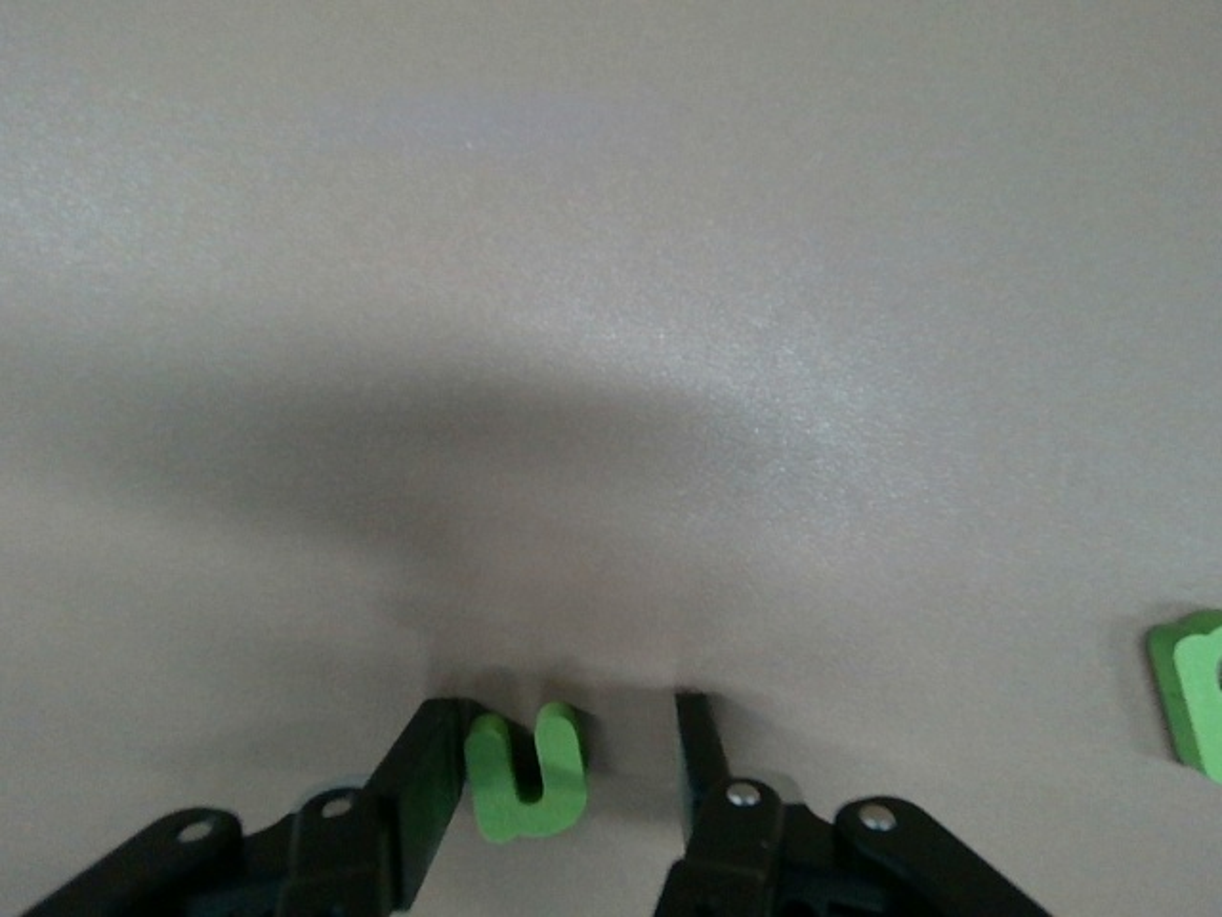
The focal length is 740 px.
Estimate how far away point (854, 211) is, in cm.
14.6
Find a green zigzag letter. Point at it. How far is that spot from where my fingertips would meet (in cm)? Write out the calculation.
Where the fingertips would meet: at (566, 730), depth: about 16.4 cm
Green zigzag letter: at (1186, 648), depth: about 14.8 cm
Ahead = object depth - fingertip depth = 14.8 - 16.4 = -1.6 cm
Right of the fingertips: about 12.6 cm
Down from the fingertips: about -2.2 cm
Straight-line distance = sqrt(ahead^2 + right^2 + down^2) = sqrt((-1.6)^2 + 12.6^2 + (-2.2)^2) = 12.9 cm
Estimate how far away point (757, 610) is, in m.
0.152
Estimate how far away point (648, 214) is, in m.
0.145
